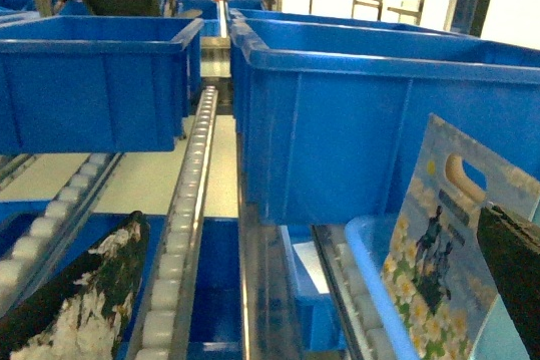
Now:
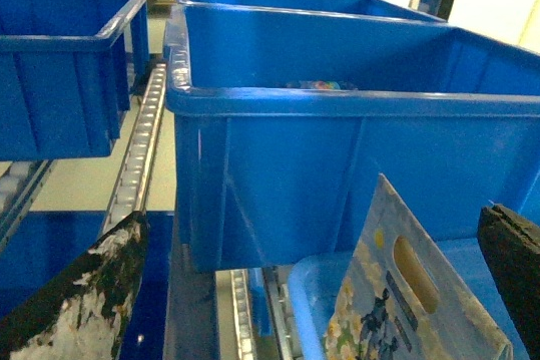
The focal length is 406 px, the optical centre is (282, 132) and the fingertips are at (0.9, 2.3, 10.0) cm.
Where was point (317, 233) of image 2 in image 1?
[369, 193]
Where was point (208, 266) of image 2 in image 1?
[275, 218]
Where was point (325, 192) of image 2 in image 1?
[377, 150]
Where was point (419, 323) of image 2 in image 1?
[470, 216]
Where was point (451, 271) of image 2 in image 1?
[496, 158]
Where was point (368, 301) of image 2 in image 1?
[422, 224]
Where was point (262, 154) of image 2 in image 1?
[325, 110]
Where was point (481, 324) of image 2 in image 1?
[523, 184]
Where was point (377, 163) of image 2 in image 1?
[423, 125]
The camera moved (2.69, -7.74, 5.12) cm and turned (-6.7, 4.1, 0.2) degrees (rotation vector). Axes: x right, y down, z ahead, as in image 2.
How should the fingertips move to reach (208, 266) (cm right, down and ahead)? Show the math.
Match in image 1: (275, 218)
Lens distortion: small
Without the rotation = (275, 218) rotated by (6.7, -4.1, -0.2) degrees = (246, 170)
Parallax in y = 170 - 266 = -96 px
Pixels from centre = 170 - 132 = 38 px
Depth = (focal length * move down - pixels from centre * move ahead) / parallax = (406 * (-7.74) - 38 * 5.12) / (-96) = (-3142.44 - 194.56) / (-96) = -3337 / (-96) = 34.8 cm
Right of the camera = (x - centre x) * depth / focal length = (208 - 282) * 34.8 / 406 = -6.3 cm
Down from the camera = (y - centre y) * depth / focal length = (266 - 132) * 34.8 / 406 = 11.5 cm
From the fingertips = (right, down, depth) - fingertips = (-6.3, 11.5, 34.8) - (0.9, 2.3, 10.0) = (-7.2, 9.2, 24.8) cm
Between the fingers? no
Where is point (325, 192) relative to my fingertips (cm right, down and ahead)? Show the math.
Match in image 1: (377, 150)
Lens distortion: small
Without the rotation = (377, 150) rotated by (6.7, -4.1, -0.2) degrees = (347, 102)
Parallax in y = 102 - 192 = -90 px
Pixels from centre = 102 - 132 = -30 px
Depth = (focal length * move down - pixels from centre * move ahead) / parallax = (406 * (-7.74) - (-30) * 5.12) / (-90) = (-3142.44 - (-153.6)) / (-90) = -2988.84 / (-90) = 33.2 cm
Right of the camera = (x - centre x) * depth / focal length = (325 - 282) * 33.2 / 406 = 3.5 cm
Down from the camera = (y - centre y) * depth / focal length = (192 - 132) * 33.2 / 406 = 4.9 cm
From the fingertips = (right, down, depth) - fingertips = (3.5, 4.9, 33.2) - (0.9, 2.3, 10.0) = (2.6, 2.6, 23.2) cm
Between the fingers? no
